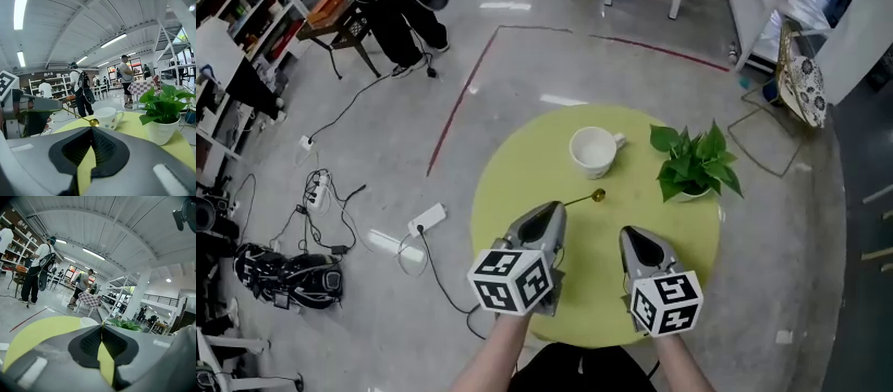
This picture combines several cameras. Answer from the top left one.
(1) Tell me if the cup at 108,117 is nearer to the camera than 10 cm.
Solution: Nope.
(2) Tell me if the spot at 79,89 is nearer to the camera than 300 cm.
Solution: Yep.
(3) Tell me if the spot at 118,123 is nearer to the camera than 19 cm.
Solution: Nope.
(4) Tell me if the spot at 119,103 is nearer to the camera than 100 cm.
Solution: Nope.
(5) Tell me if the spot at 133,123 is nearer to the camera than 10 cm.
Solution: Nope.
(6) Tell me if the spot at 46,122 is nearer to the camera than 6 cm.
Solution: Nope.
